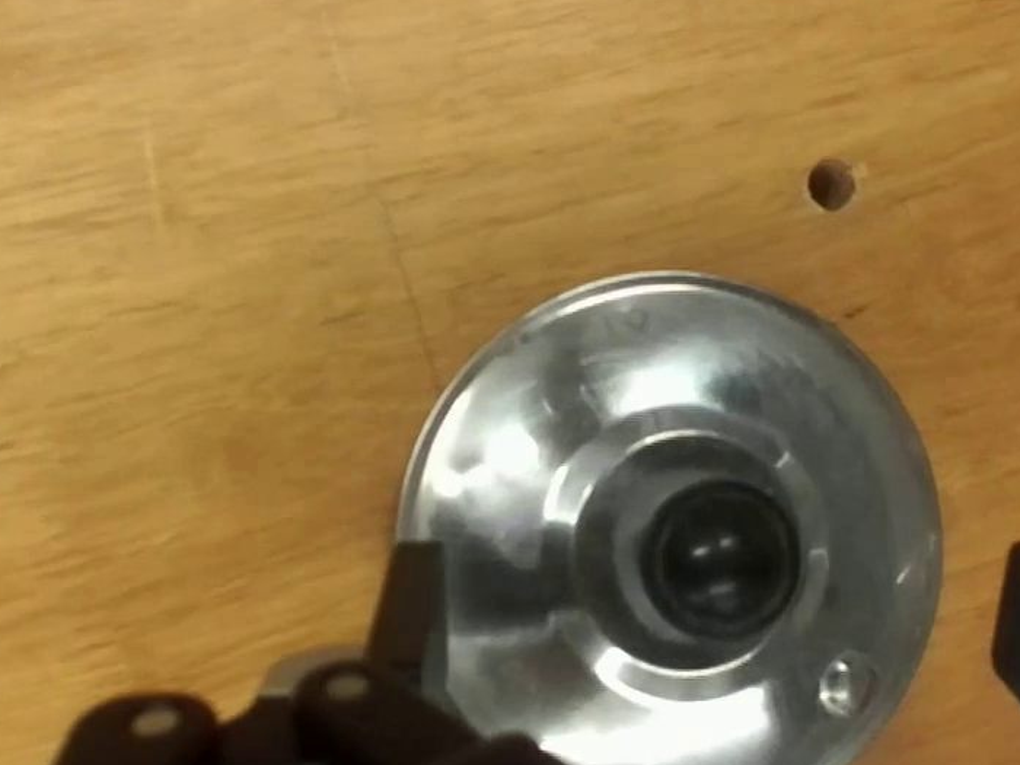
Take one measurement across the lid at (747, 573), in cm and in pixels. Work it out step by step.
True span ≈ 9.9 cm
Edge pixels: (433, 413), (919, 660)
Span in the image = √((919 − 433)² + (660 − 413)²) = 545 px
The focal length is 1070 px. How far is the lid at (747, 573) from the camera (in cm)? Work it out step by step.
Depth = focal length × true span ÷ span in the image = 1070 × 9.9 ÷ 545 = 19.4 cm
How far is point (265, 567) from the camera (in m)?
0.184
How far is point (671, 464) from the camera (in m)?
0.185
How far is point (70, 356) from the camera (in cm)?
18.1
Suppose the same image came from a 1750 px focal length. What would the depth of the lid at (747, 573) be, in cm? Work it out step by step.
Depth = focal length × true span ÷ span in the image = 1750 × 9.9 ÷ 545 = 31.8 cm
